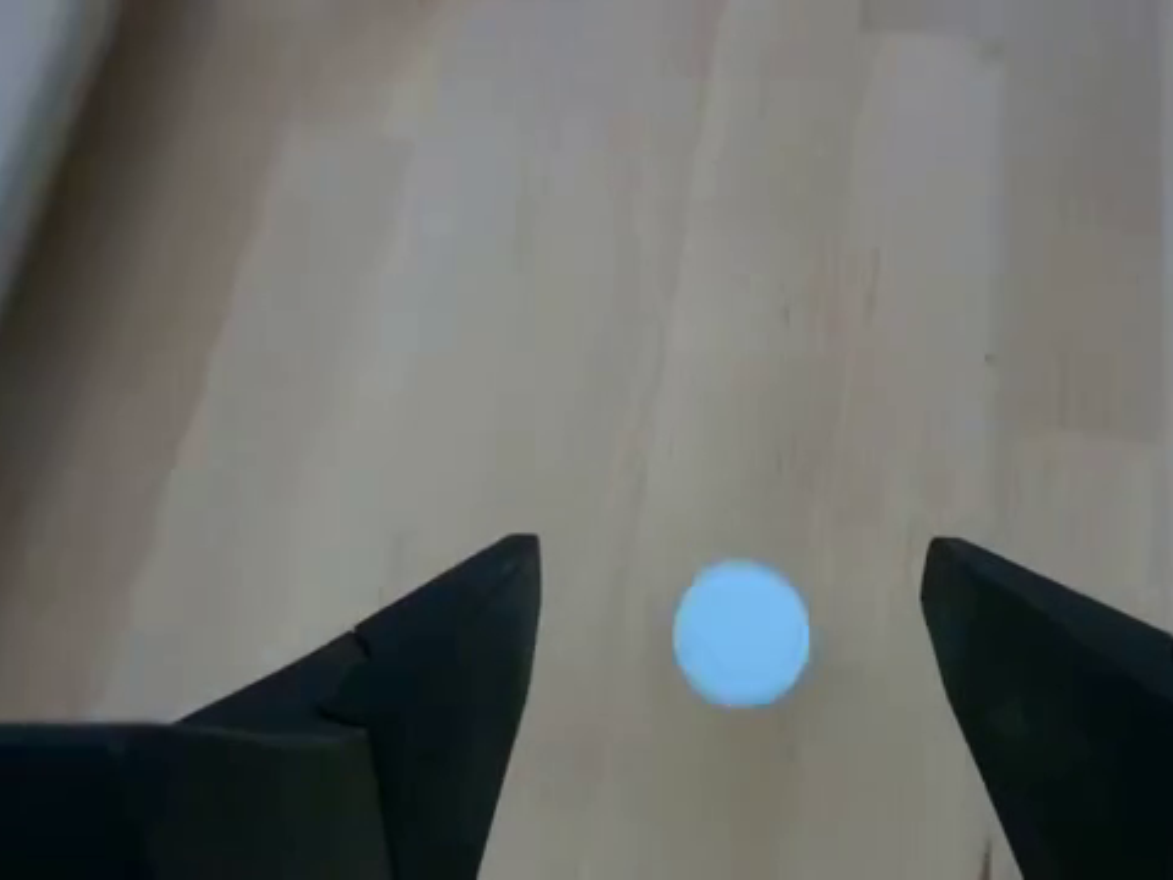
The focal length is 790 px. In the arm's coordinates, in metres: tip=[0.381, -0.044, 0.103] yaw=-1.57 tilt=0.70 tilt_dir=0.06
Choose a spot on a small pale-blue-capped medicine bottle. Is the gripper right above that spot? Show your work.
Small pale-blue-capped medicine bottle: pixel (741, 629)
Where the gripper would land: (726, 628)
Gap right in the picture ≈ 0.003 m
Gap up in the picture ≈ 0.000 m
Picture right, in the arm's axes = (cos(yaw), sin(yaw)) = (cos(-1.57), sin(-1.57)) = (0.001, -1.000)
Picture up, in the arm's axes = (-sin(yaw), cos(yaw)) = (1.000, 0.001)
Move = gap right × picture right + gap up × picture up = 0.003 × (0.001, -1.000) + 0.000 × (1.000, 0.001) = (0.000, -0.003) m
Target = tip + move = (0.381, -0.044) + (0.000, -0.003) = (0.381, -0.047) m
Distance to move = √(0.000² + (-0.003)²) = 0.003 m
Lined up (within 0.02 m)? 0.003 < 0.02, so yes
